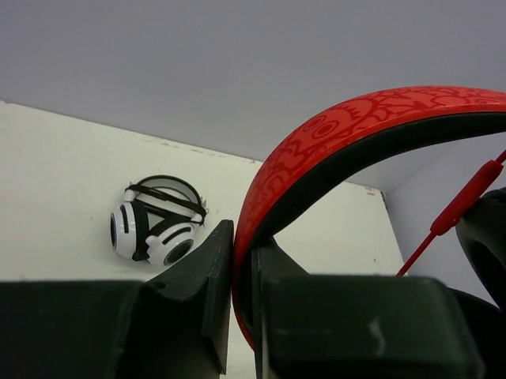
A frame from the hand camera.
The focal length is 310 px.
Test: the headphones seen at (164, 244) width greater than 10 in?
no

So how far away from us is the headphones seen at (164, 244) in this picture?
517 mm

